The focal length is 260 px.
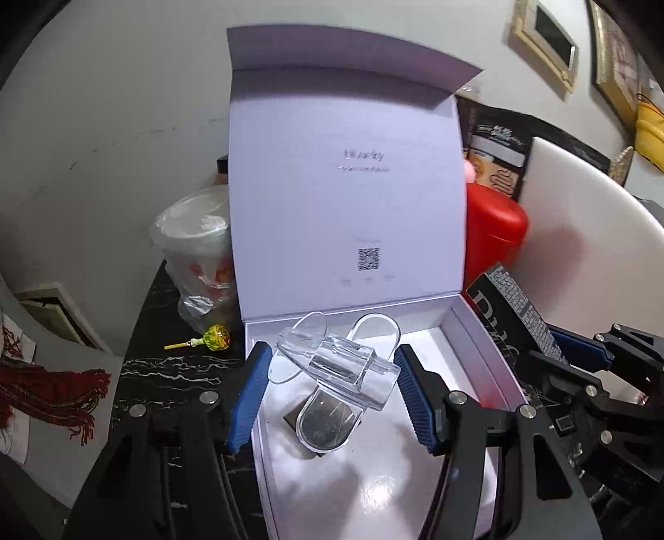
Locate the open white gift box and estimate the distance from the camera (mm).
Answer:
(477,333), 225 mm

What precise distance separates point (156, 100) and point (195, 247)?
11.41 inches

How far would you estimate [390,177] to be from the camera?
210 millimetres

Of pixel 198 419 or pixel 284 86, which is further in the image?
pixel 284 86

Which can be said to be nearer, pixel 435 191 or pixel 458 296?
pixel 435 191

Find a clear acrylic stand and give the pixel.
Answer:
[340,366]

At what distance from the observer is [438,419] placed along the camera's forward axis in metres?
0.066

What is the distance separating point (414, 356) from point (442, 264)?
0.163 metres

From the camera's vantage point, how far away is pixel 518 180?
26.4cm

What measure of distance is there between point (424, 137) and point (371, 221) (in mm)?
101

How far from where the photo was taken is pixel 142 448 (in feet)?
0.143

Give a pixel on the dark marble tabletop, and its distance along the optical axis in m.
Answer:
(174, 374), 0.213 m

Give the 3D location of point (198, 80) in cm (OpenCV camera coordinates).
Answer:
(-18.9, -27.4, 25.3)

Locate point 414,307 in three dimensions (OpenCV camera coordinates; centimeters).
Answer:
(8.4, 3.7, 24.8)

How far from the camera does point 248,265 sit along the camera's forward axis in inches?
7.80

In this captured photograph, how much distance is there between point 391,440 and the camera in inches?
7.25

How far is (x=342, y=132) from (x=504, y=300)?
6.88 inches

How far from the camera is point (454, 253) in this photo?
24.2 cm

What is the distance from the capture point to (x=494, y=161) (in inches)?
11.18
